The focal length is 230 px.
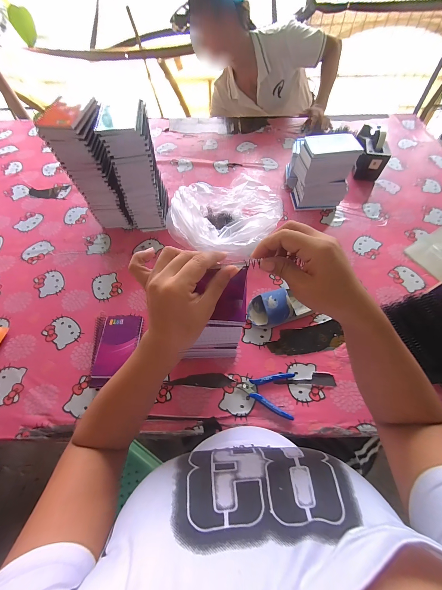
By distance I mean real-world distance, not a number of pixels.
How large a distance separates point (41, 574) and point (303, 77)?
1575 mm

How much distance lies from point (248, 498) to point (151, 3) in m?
1.875

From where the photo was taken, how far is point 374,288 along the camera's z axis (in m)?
0.611

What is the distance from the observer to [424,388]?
0.845 feet

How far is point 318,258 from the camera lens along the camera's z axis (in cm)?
20.8

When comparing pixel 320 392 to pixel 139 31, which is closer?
pixel 320 392

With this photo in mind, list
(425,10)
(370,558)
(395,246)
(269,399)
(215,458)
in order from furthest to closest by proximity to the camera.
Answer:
(425,10) > (395,246) > (269,399) > (215,458) > (370,558)

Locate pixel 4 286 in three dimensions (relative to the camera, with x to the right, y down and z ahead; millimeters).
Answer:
(-580, -22, 615)

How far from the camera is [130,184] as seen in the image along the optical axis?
0.565m

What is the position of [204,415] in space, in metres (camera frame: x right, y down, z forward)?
(-0.033, 0.240, 0.459)

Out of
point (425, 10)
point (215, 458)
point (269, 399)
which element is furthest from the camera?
point (425, 10)

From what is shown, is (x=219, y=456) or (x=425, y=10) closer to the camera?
(x=219, y=456)

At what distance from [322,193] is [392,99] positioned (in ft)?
4.603

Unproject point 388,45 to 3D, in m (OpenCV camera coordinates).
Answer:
(0.927, -1.378, 1.267)

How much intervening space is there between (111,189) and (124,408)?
0.558 meters

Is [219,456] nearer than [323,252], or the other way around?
[323,252]

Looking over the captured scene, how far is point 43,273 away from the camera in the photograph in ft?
2.077

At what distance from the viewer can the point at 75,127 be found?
47.9 centimetres

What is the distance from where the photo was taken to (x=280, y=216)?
625 mm

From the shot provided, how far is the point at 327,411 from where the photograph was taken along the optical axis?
1.519 feet

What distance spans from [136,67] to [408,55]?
1556 mm

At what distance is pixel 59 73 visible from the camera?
1.532 m

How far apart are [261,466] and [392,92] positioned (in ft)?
6.981
